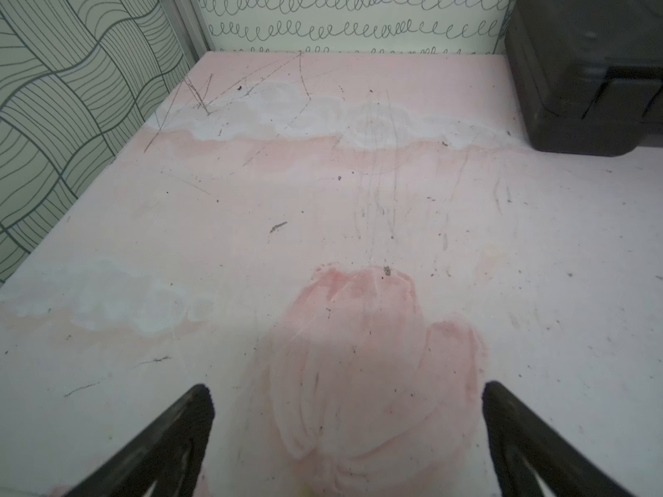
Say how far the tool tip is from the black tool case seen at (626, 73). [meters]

0.241 m away.

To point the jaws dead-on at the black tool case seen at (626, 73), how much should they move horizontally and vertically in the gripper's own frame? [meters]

It's 0.174 m right and 0.098 m up in the gripper's frame.

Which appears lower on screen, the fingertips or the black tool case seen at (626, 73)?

The fingertips are lower in the photo.

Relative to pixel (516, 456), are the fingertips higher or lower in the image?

The fingertips are higher in the image.

